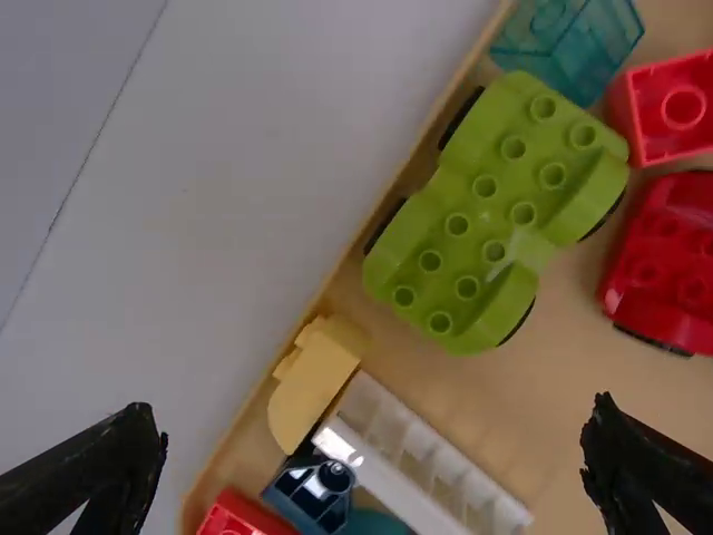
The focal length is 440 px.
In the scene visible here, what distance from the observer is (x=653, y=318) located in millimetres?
149

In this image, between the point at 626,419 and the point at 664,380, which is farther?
the point at 664,380

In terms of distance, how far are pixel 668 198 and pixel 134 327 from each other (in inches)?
9.23

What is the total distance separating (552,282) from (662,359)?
5.3 centimetres

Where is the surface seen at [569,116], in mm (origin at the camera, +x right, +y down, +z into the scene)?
(71, -54, 150)

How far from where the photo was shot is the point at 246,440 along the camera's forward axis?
0.680 ft

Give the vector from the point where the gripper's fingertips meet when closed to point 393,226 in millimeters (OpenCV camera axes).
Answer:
(9, -51, 61)

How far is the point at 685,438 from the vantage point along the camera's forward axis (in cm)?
17.5

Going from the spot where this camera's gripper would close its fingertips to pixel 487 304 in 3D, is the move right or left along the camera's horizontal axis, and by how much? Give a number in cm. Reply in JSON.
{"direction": "right", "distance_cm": 4.3}

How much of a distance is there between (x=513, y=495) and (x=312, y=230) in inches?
5.75

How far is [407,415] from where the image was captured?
7.40 inches

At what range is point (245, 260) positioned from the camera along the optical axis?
199 mm

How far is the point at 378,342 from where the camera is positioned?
0.629 ft

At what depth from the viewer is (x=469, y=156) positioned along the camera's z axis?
0.153 metres

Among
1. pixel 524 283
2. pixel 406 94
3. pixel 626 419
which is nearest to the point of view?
pixel 626 419

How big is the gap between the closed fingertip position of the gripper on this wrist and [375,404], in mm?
96

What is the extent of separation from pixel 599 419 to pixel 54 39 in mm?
264

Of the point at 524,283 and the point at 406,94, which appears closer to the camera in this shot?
the point at 524,283

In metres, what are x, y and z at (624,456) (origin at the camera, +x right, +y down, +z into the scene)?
(0.048, 0.035, 0.081)

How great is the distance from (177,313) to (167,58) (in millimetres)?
117

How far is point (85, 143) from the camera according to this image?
20.5 centimetres

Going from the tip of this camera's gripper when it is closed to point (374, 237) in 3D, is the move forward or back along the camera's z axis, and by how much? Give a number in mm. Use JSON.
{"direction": "forward", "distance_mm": 79}

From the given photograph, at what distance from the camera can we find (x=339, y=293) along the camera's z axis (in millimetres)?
191

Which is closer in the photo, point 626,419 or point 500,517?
point 626,419

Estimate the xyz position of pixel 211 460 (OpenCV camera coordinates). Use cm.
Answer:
(-7.3, 8.9, 20.3)

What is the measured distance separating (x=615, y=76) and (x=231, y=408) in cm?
21.4

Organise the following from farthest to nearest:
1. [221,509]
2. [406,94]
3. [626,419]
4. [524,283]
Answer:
1. [221,509]
2. [406,94]
3. [524,283]
4. [626,419]
